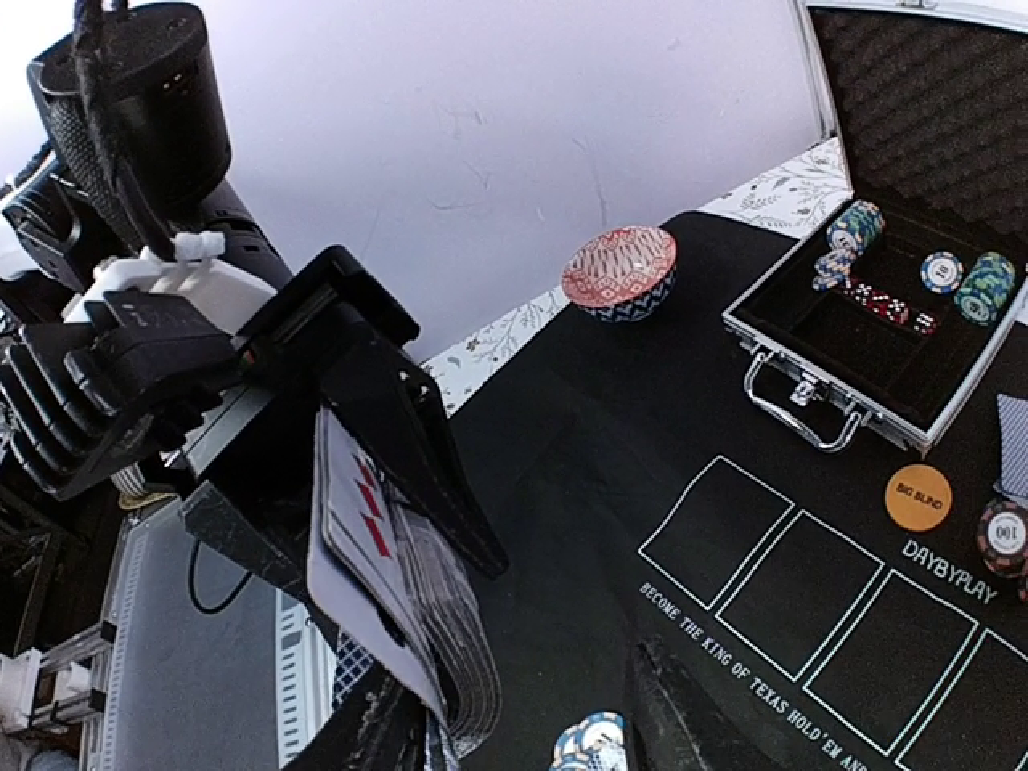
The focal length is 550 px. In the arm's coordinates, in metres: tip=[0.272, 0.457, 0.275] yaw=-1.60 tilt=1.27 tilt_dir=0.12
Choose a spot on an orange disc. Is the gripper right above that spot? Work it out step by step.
Orange disc: pixel (919, 497)
Where the gripper would land: (712, 754)
Offset right in the image ≈ 0.172 m
Offset up in the image ≈ 0.121 m
Image right, in the arm's axes = (cos(yaw), sin(yaw)) = (cos(-1.60), sin(-1.60)) = (-0.029, -1.000)
Image up, in the arm's axes = (-sin(yaw), cos(yaw)) = (1.000, -0.029)
Move = offset right × image right + offset up × image up = 0.172 × (-0.029, -1.000) + 0.121 × (1.000, -0.029) = (0.116, -0.176) m
Goal = tip + move = (0.272, 0.457) + (0.116, -0.176) = (0.388, 0.281) m
Distance to move = √(0.116² + (-0.176)²) = 0.211 m
Lined up (within 0.02 m)? 0.211 ≥ 0.02, so no
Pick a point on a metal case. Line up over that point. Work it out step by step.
Metal case: pixel (819, 384)
Where the gripper would land: (712, 754)
Offset right in the image ≈ 0.134 m
Offset up in the image ≈ 0.221 m
Image right, in the arm's axes = (cos(yaw), sin(yaw)) = (cos(-1.60), sin(-1.60)) = (-0.029, -1.000)
Image up, in the arm's axes = (-sin(yaw), cos(yaw)) = (1.000, -0.029)
Move = offset right × image right + offset up × image up = 0.134 × (-0.029, -1.000) + 0.221 × (1.000, -0.029) = (0.217, -0.140) m
Goal = tip + move = (0.272, 0.457) + (0.217, -0.140) = (0.489, 0.317) m
Distance to move = √(0.217² + (-0.140)²) = 0.258 m
Lined up before the move (within 0.02 m)? 0.258 ≥ 0.02, so no
